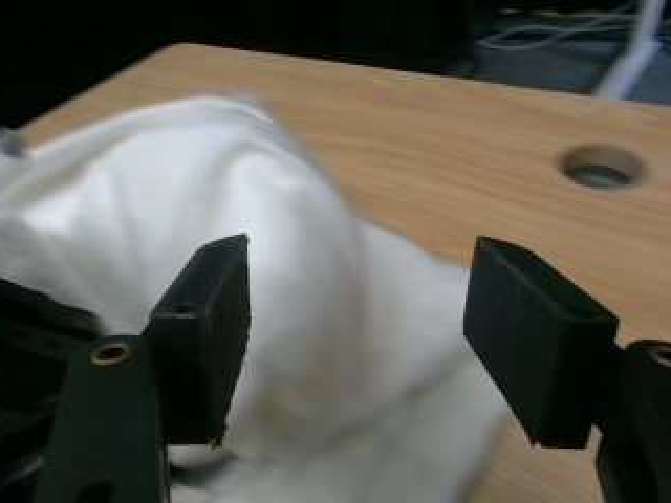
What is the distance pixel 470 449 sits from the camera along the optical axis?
18.0cm

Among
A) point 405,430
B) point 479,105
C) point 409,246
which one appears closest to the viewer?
point 405,430

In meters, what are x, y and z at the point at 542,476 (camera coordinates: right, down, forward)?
(0.076, 0.084, 0.171)

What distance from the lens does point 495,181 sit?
300 mm

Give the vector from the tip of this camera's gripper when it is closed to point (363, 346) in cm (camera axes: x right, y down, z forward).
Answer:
(1.0, 3.6, 10.0)

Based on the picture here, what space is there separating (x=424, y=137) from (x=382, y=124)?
41 mm

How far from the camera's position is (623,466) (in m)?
0.067

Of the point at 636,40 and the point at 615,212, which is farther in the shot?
the point at 636,40

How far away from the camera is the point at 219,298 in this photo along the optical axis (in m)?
0.077

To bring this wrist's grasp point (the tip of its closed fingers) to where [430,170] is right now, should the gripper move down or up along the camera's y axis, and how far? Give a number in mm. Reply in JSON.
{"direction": "up", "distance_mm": 65}

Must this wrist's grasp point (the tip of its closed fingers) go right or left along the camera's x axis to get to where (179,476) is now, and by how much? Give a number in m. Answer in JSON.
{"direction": "left", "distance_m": 0.069}

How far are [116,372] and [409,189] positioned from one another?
0.265 m

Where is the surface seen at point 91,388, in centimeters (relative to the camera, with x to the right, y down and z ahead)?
(-3.2, 1.8, 5.8)

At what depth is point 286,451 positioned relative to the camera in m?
0.188

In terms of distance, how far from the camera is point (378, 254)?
251mm

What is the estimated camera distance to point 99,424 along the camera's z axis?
5.2 cm

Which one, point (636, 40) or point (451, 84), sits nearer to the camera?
point (451, 84)

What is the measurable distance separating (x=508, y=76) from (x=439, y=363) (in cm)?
167.3

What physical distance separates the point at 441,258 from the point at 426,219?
0.035m

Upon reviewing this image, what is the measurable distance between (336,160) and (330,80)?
143 millimetres

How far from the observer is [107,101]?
0.516 metres

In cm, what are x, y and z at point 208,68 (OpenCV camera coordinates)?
(-15.2, -21.9, 53.5)

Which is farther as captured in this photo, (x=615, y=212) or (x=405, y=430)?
(x=615, y=212)

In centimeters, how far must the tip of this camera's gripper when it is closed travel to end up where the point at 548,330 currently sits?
4.9

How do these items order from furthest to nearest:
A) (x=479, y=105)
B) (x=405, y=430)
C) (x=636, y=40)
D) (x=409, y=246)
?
(x=636, y=40)
(x=479, y=105)
(x=409, y=246)
(x=405, y=430)

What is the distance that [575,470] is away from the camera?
0.172 metres

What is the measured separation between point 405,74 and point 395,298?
27.6 centimetres
